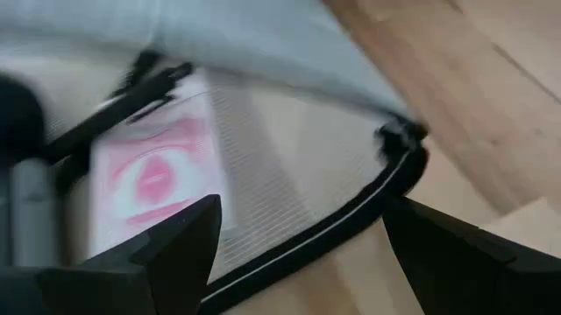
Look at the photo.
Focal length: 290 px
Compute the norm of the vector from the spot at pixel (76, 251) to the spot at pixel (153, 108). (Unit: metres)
It's about 0.086 meters.

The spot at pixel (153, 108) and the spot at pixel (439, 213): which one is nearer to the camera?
Looks like the spot at pixel (439, 213).

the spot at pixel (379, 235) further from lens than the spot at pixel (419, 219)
yes

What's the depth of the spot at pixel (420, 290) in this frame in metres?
It's about 0.084 meters away.

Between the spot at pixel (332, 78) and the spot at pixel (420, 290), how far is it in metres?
Straight line: 0.111 meters.

